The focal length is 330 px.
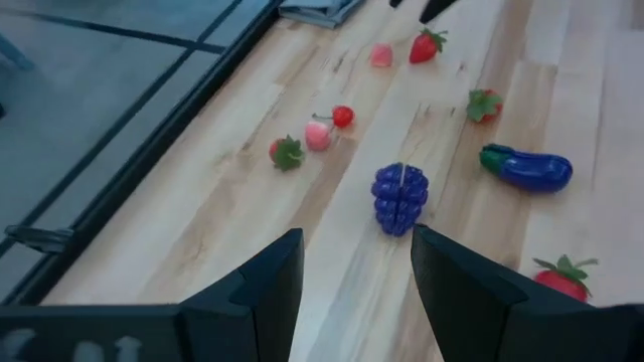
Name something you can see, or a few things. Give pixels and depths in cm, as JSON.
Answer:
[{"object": "grapes", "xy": [400, 197], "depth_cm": 27.7}]

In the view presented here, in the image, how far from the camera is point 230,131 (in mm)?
408

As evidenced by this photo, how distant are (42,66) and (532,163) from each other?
10.069 ft

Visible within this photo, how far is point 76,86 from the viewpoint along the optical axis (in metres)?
2.08

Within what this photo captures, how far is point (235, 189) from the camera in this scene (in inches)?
14.09

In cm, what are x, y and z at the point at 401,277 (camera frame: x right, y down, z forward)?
(6.6, 7.9, 27.9)

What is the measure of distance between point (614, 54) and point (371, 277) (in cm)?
38.1

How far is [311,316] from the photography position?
274mm

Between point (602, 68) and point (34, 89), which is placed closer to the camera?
point (602, 68)

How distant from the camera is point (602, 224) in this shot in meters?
0.27

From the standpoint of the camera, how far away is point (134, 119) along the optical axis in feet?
5.90

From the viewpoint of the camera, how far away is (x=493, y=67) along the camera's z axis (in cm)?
39.2

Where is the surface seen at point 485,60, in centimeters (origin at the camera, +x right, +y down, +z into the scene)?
(19.8, -15.3, 40.1)

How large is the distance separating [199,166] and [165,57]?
2.07 m

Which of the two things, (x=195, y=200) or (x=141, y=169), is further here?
(x=141, y=169)

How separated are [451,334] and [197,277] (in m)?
0.28

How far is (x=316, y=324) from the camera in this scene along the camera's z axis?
270 millimetres

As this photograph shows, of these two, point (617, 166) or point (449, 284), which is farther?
point (617, 166)
